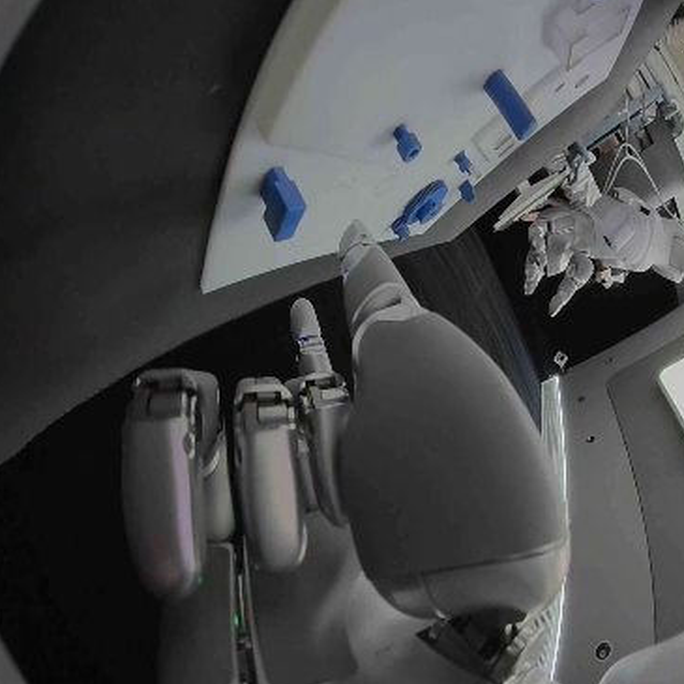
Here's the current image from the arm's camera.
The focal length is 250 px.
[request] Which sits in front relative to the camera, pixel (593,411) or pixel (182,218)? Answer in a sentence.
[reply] Depth-wise, of pixel (593,411) and pixel (182,218), the nearer is pixel (182,218).
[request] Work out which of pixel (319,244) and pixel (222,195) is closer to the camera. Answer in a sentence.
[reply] Between pixel (319,244) and pixel (222,195), the one more in the foreground is pixel (222,195).
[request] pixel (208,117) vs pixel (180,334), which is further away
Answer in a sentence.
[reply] Of pixel (208,117) and pixel (180,334), the one farther from the camera is pixel (180,334).
